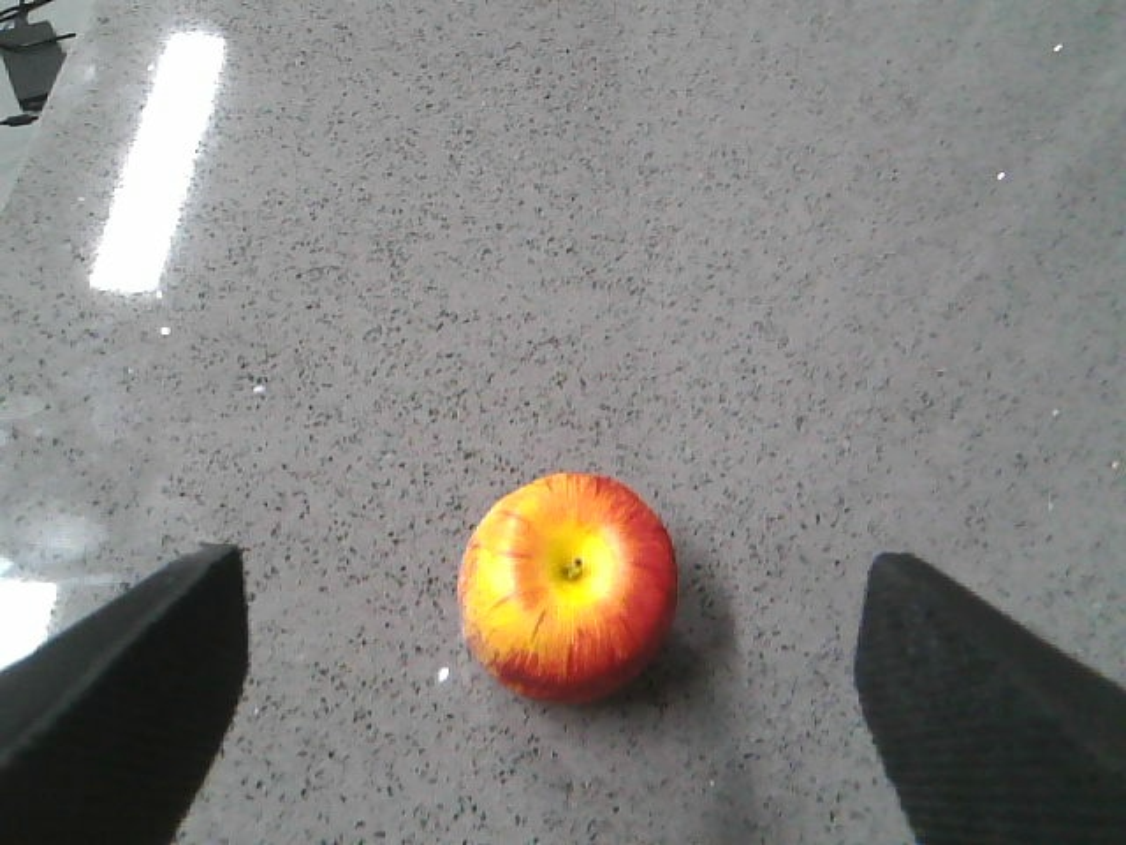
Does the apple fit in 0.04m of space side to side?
Nope.
